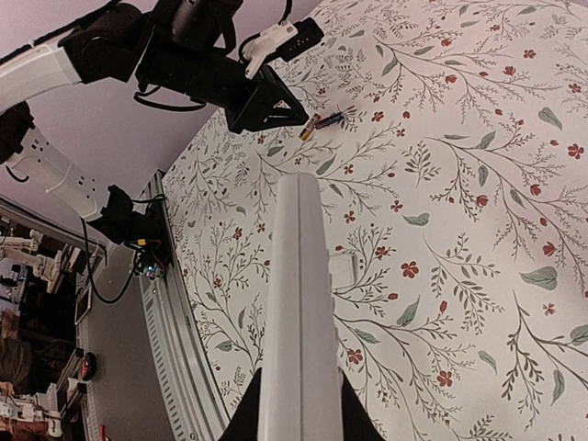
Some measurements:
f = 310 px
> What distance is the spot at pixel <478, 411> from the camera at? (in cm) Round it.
19 cm.
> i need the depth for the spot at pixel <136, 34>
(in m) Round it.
0.24 m.
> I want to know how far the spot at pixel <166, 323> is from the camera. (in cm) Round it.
47 cm.
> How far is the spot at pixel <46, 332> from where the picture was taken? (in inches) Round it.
105 in.
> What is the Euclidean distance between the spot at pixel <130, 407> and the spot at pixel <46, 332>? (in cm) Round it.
352 cm.
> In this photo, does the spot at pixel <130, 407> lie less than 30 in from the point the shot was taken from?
Yes.
